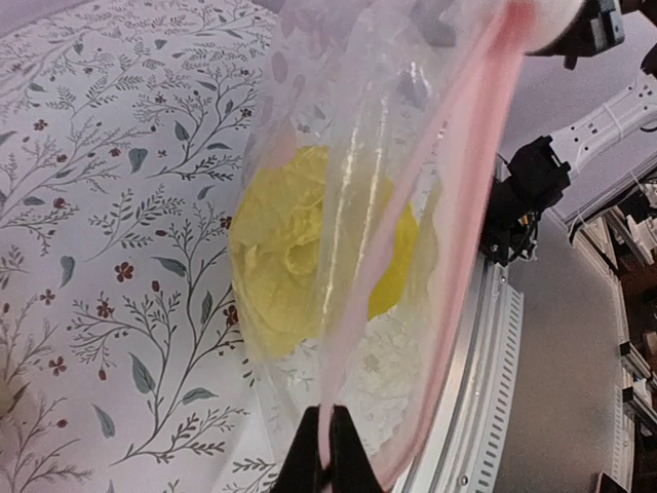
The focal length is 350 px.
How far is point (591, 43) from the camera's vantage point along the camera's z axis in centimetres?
11.3

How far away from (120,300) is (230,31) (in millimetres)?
460

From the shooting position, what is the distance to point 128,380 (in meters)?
0.212

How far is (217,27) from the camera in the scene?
0.478 m

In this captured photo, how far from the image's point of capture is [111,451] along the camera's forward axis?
18.1 centimetres

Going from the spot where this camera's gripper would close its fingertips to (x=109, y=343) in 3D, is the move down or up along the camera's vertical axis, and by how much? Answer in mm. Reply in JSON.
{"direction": "down", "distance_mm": 23}

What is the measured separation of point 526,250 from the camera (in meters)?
0.519

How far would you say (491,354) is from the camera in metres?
0.370

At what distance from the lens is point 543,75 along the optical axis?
1.680ft

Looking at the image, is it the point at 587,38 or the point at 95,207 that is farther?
the point at 95,207

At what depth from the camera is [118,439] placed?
0.188 metres

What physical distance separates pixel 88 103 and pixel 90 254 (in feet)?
0.626

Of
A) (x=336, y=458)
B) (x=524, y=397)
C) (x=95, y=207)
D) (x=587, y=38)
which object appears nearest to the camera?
(x=336, y=458)

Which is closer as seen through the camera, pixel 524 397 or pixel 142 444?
pixel 142 444

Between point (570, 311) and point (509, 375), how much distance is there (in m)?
0.247

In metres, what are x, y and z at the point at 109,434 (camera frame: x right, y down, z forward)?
(-0.150, 0.134, 0.186)

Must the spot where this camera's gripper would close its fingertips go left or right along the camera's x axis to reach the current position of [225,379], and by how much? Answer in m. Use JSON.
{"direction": "left", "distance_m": 0.076}

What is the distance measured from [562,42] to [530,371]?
1.324 ft

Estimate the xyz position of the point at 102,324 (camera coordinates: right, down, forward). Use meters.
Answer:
(-0.168, 0.062, 0.222)

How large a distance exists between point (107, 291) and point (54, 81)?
0.281 m

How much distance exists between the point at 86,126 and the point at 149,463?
1.048ft

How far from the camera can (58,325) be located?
20.5cm

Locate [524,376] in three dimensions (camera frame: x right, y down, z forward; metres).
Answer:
(0.254, 0.172, 0.376)

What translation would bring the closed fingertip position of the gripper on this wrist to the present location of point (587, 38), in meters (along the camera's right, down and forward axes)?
(0.123, -0.147, 0.019)

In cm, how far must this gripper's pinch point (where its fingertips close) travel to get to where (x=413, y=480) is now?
24.4

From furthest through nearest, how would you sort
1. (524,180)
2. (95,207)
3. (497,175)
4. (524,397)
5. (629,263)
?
(629,263) > (497,175) > (524,180) > (524,397) > (95,207)

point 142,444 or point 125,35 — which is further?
point 125,35
